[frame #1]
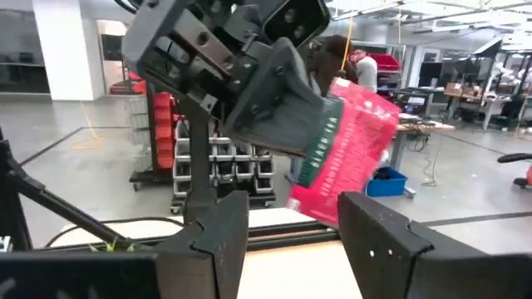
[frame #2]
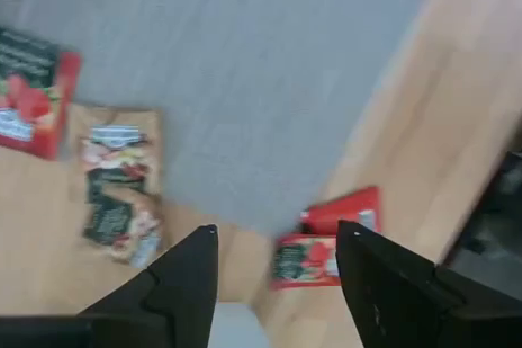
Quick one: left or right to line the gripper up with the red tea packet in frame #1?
right

